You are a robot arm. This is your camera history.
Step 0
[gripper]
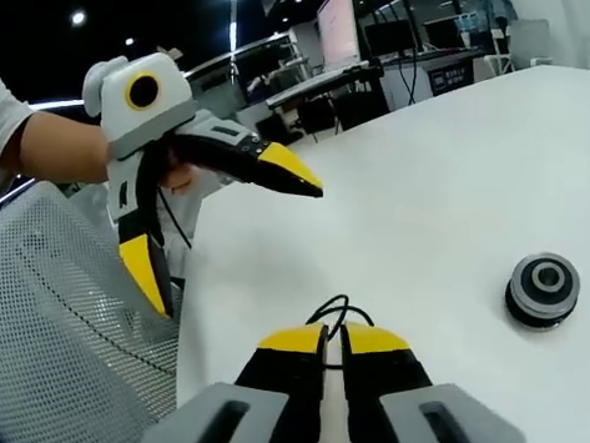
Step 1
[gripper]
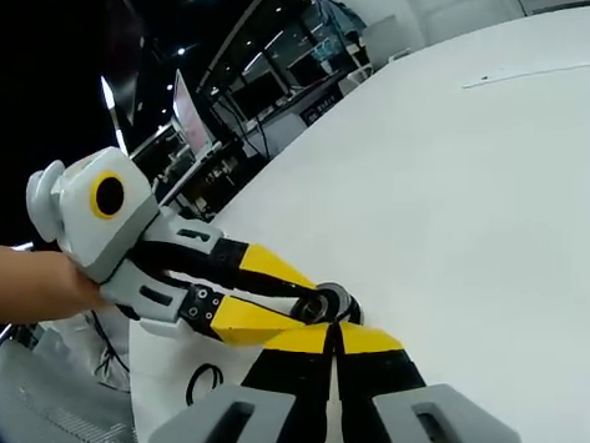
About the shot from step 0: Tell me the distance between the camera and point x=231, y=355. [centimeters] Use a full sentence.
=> Relative to the camera, point x=231, y=355 sits at a depth of 15.8 cm.
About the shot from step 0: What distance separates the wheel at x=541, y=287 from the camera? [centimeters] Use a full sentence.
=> The estimated depth of the wheel at x=541, y=287 from the camera is 8.1 cm.
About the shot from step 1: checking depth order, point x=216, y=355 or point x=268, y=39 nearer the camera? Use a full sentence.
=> Depth-wise, of point x=216, y=355 and point x=268, y=39, the nearer is point x=216, y=355.
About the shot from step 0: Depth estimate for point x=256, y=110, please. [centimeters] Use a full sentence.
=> The photo places point x=256, y=110 at a depth of 366.8 cm.
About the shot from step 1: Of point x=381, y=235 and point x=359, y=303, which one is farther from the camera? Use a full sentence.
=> Of point x=359, y=303 and point x=381, y=235, the one with the larger depth is point x=381, y=235.
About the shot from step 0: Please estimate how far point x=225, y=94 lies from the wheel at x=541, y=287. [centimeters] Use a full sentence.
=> As the crow flies, point x=225, y=94 to the wheel at x=541, y=287 is 512.4 cm.
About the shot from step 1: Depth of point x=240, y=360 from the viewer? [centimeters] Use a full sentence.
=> The camera is separated from point x=240, y=360 by 17.4 cm.
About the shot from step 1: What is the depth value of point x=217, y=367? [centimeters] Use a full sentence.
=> The z-distance from the camera to point x=217, y=367 is 18.1 cm.
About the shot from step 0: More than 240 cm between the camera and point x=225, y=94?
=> Yes
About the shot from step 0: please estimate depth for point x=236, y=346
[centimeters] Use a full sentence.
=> As far as I can tell, point x=236, y=346 is 16.3 cm from the camera.
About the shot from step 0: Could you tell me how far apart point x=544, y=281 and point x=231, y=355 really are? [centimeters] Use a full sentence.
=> The distance separating point x=544, y=281 and point x=231, y=355 is roughly 18.9 cm.
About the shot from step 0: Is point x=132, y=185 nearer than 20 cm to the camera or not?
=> Yes
